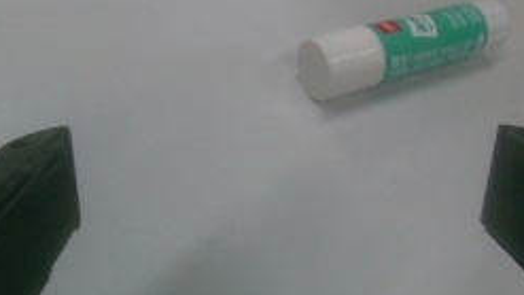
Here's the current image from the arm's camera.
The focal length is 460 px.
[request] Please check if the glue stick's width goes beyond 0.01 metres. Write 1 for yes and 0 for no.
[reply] 1
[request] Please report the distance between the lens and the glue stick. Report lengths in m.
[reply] ~0.178 metres
